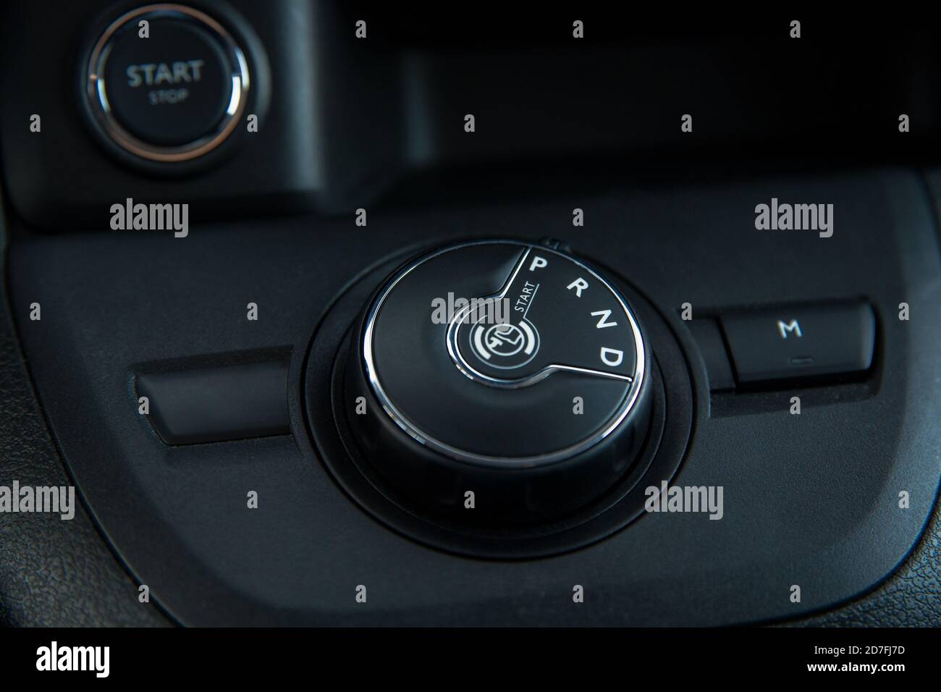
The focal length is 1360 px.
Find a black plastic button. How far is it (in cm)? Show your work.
Location: (800, 342)
Edge pixels: (729, 347), (874, 334)
Size in pixels = sqrt((874 - 729)**2 + (347 - 334)**2) = 146 px
Actual size ~ 2.9 cm
Depth = focal length * actual size / size in pixels = 1360 * 2.9 / 146 = 27.0 cm
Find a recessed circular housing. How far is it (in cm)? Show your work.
Location: (478, 412)
Edge pixels: (303, 381), (693, 415)
Size in pixels = sqrt((693 - 303)**2 + (415 - 381)**2) = 391 px
Actual size ~ 7.0 cm
Depth = focal length * actual size / size in pixels = 1360 * 7.0 / 391 = 24.3 cm
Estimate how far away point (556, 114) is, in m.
0.307
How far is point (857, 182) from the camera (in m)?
0.297
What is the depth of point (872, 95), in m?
0.306
